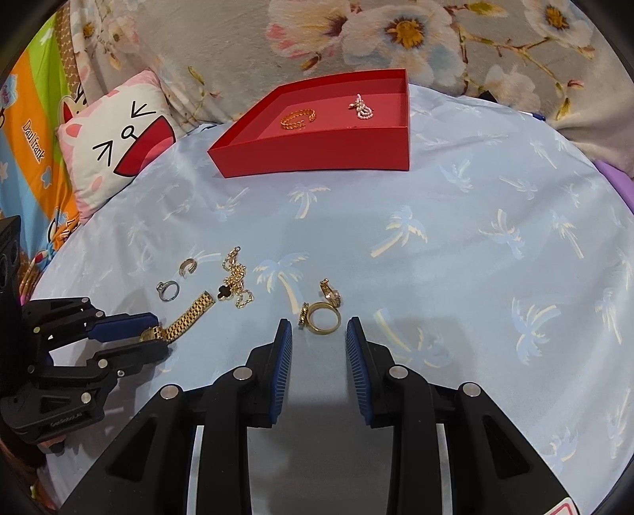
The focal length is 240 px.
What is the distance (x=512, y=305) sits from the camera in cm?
11.7

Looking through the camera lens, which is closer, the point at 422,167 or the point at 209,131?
the point at 422,167

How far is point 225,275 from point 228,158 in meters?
0.170

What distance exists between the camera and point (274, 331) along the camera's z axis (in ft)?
0.468

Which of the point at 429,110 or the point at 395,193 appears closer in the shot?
the point at 395,193

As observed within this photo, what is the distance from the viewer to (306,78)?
0.399 metres

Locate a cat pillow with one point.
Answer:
[115, 146]

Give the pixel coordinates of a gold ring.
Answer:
(323,317)

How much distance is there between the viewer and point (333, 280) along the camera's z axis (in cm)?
15.9

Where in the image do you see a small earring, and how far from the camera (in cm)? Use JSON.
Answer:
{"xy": [331, 293], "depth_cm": 15.1}

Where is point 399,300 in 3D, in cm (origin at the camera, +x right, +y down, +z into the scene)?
(4.8, 2.0, 14.0)

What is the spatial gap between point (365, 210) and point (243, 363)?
147 millimetres

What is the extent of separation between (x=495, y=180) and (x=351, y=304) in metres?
0.208

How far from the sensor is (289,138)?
0.224 meters

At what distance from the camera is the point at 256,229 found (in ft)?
0.691

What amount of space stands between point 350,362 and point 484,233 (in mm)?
140

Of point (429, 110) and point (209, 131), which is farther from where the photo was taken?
point (209, 131)

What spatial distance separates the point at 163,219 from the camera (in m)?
0.271

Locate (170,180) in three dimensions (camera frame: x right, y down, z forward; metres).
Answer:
(-0.267, -0.156, 0.365)

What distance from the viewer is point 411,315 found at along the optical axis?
5.18 inches
